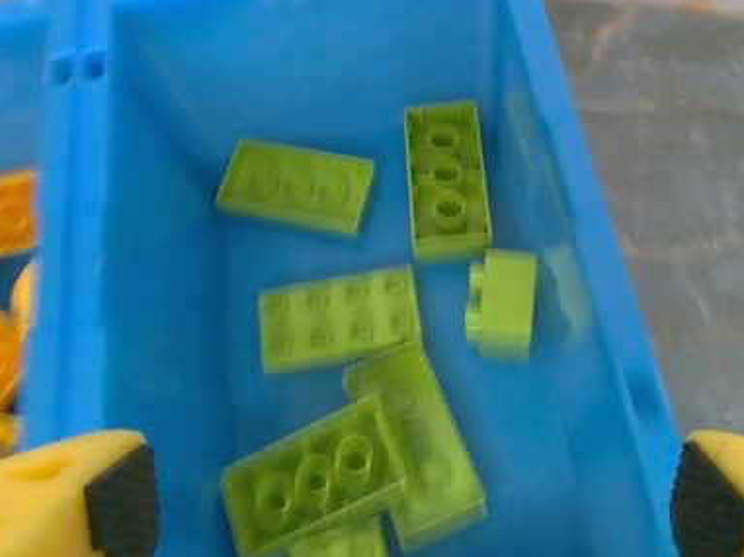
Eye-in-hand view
After a quarter turn clockwise of the image, which of the small green block at (315, 190) or the green brick at (336, 321) lies closer to the left edge?
Answer:
The green brick
A point further along the ray from the small green block at (315, 190) past the green lego at (446, 499) lies on which side of the green lego at (446, 499), left or right?
Answer:
Right
If a cursor that belongs on the small green block at (315, 190) sat on the green lego at (446, 499) instead, which way would it be off, left or right?
Answer:
Right
With a dark bar growing down from the image's top, would the green lego at (446, 499) stay uncovered longer than the small green block at (315, 190)?
Answer:
Yes
